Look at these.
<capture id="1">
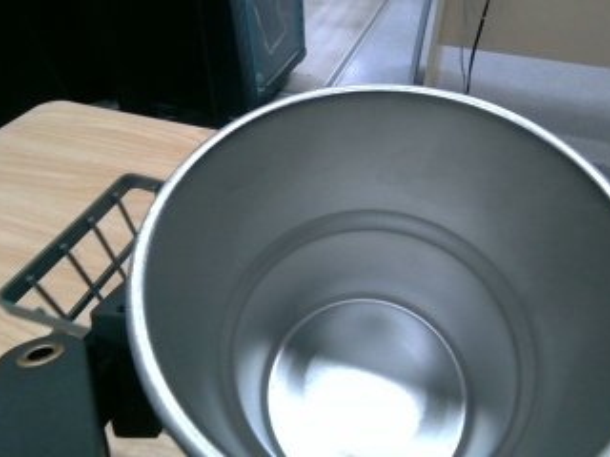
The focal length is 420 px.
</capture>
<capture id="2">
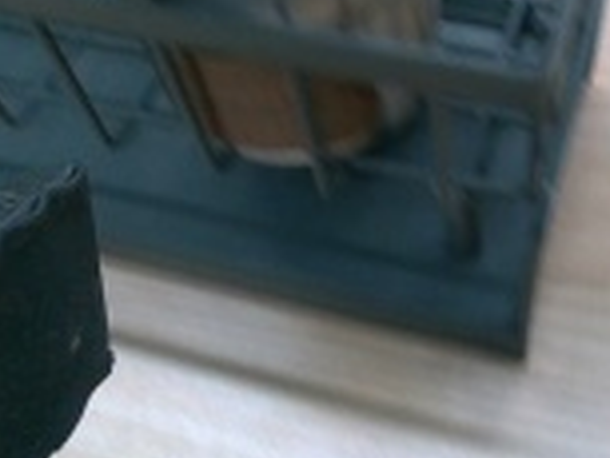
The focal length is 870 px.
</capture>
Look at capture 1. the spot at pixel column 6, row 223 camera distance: 1.2 feet
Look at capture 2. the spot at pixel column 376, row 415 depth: 0.7 feet
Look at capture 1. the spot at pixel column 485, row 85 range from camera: 5.9 feet
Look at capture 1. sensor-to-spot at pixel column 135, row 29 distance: 4.2 feet
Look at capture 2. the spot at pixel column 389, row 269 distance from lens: 0.7 feet
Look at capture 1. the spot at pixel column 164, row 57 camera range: 4.4 feet
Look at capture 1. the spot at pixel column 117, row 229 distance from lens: 1.2 feet
